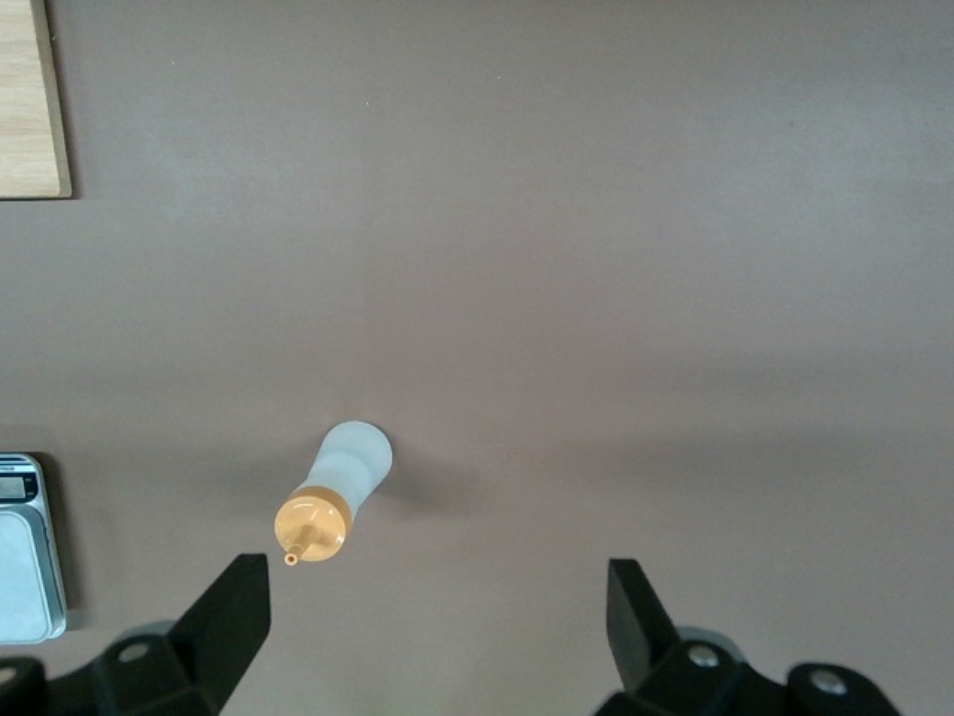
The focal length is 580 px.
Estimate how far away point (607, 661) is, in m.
0.621
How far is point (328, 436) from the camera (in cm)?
55.9
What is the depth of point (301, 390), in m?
0.566
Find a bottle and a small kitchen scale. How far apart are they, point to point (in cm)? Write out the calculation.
Bottle: pixel (352, 463), depth ≈ 49.3 cm
Small kitchen scale: pixel (32, 581), depth ≈ 57.2 cm
Offset across the image ≈ 36.4 cm
Depth offset = 57.2 − 49.3 = 7.9 cm
Distance = √(offset across the image² + depth offset²) = √(36.4² + 7.9²) = 37.2 cm
